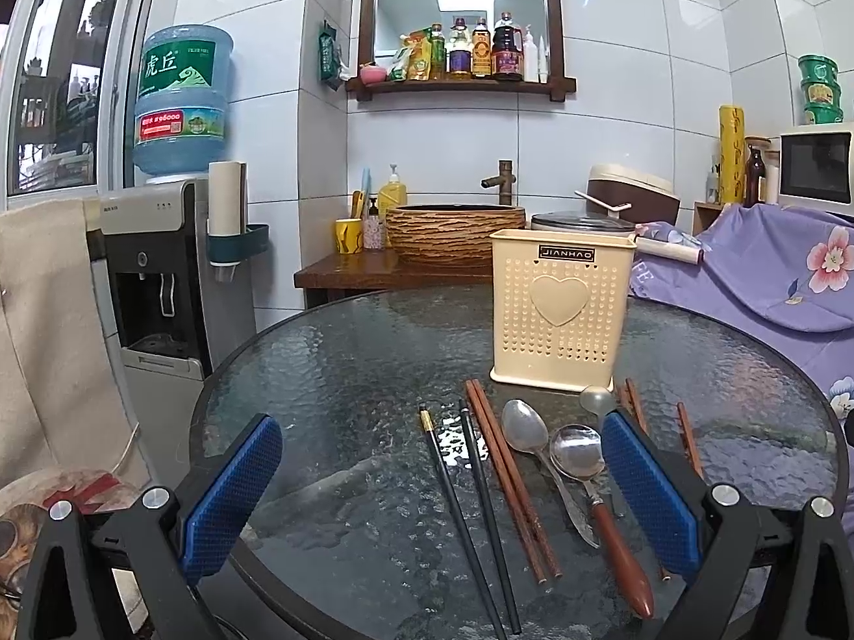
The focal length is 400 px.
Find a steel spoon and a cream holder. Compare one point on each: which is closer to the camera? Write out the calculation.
Steel spoon: pixel (525, 437), depth ≈ 30.6 cm
Cream holder: pixel (558, 309), depth ≈ 37.9 cm
Comparison: 30.6 < 37.9
Closer to the camera: steel spoon
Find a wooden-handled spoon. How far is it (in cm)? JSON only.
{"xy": [599, 502], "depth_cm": 23.2}
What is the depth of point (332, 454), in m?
0.298
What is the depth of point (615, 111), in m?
1.211
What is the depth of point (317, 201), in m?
1.104
